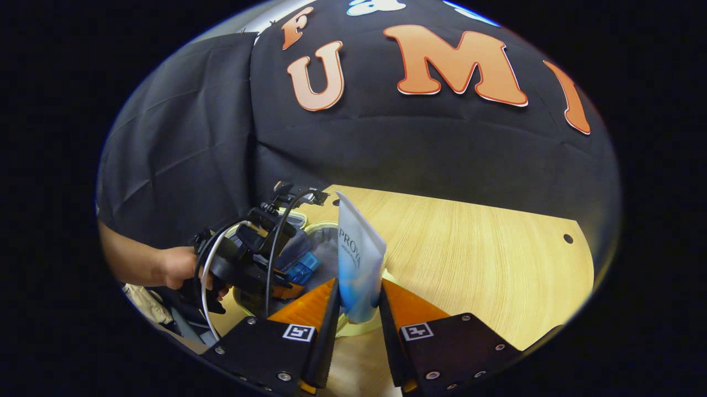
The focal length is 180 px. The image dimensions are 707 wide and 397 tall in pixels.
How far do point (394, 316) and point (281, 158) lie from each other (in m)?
0.925

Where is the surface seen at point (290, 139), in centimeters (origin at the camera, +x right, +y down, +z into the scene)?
(-30.3, -32.9, 70.9)

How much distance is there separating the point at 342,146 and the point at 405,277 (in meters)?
0.525

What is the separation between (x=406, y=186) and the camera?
612 millimetres

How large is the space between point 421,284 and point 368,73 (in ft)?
2.079

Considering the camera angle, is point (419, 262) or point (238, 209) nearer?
point (419, 262)

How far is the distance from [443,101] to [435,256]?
0.445 meters

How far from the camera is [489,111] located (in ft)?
0.949

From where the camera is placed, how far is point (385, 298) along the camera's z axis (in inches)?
4.24

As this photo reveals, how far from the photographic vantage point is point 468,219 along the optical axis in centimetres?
45.6

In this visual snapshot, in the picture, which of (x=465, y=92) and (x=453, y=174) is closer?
(x=465, y=92)

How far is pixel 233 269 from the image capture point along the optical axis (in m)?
0.162

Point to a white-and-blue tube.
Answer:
(359, 264)

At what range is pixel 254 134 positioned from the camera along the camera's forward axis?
2.449 feet

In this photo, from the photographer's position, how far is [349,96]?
1.512 ft

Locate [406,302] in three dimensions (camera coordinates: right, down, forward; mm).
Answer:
(33, 75, 96)

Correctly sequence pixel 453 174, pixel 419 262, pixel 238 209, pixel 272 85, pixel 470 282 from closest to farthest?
1. pixel 470 282
2. pixel 419 262
3. pixel 453 174
4. pixel 272 85
5. pixel 238 209

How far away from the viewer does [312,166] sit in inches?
30.24
